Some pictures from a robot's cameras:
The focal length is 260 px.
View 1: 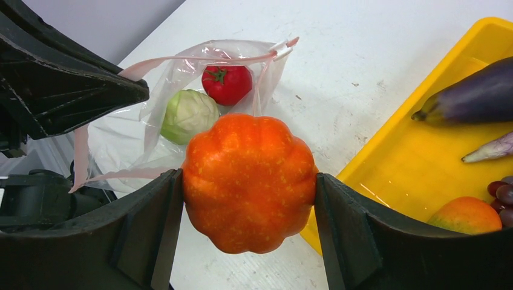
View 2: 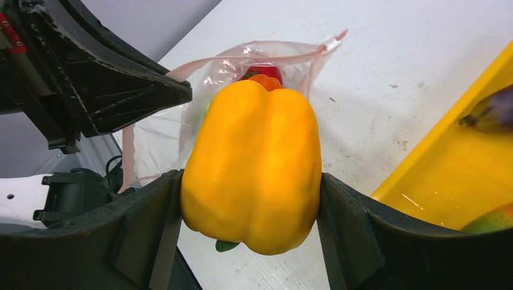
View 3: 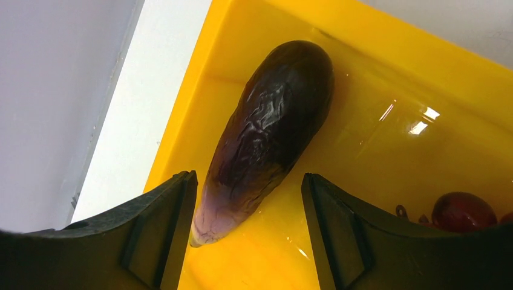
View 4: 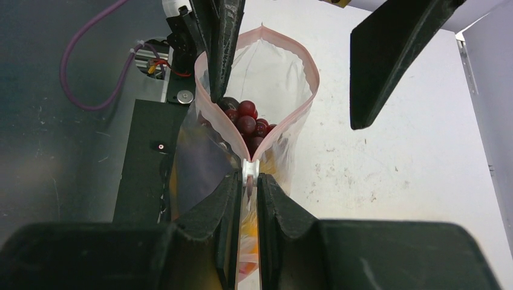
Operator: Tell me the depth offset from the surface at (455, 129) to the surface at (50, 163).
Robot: -24.8cm.
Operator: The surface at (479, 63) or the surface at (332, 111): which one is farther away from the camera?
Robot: The surface at (479, 63).
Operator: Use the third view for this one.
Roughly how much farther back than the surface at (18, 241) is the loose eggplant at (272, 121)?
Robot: 7.1cm.
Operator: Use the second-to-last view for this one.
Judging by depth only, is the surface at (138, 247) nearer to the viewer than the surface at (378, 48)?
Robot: Yep.
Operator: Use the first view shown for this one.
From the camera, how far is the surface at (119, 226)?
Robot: 7.5cm.
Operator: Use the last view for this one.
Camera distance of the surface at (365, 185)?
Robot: 54.8cm.
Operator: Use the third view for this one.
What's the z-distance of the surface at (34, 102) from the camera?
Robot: 28.8cm.
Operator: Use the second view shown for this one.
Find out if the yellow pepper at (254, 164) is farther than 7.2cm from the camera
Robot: Yep.
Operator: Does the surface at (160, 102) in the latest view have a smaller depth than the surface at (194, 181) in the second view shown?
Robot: Nope.
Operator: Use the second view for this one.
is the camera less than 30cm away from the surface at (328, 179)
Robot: Yep.
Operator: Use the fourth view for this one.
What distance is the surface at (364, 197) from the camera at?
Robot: 53.9cm.
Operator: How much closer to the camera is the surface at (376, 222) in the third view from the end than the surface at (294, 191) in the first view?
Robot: 5.7cm.
